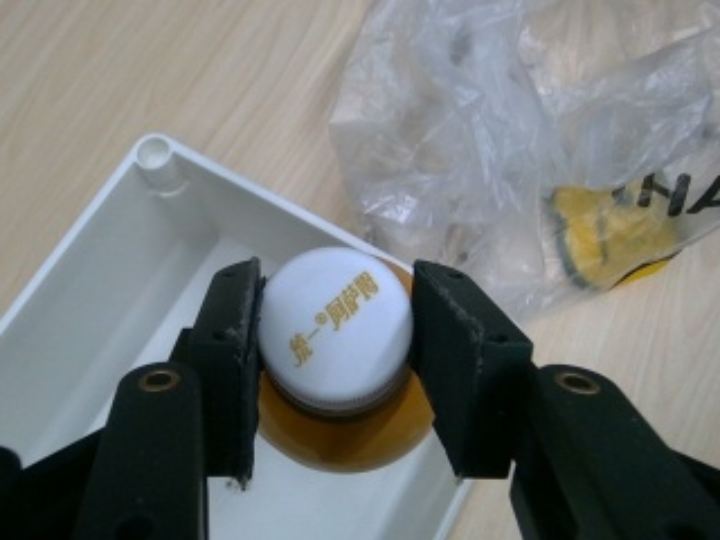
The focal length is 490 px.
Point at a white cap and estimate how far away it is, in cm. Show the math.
Position in the image: (336, 325)
Endpoints: (323, 413), (346, 248)
Apparent size = √((346 − 323)² + (413 − 248)²) = 167 px
Actual size ≈ 3.3 cm
Distance from the camera = focal length × actual size / apparent size = 490 × 3.3 / 167 = 9.7 cm
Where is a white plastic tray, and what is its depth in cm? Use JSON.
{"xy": [176, 219], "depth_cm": 27.2}
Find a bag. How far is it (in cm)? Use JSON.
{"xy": [552, 127], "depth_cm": 25.1}
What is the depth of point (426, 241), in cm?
24.7
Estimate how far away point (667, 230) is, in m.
0.26
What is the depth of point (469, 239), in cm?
24.5
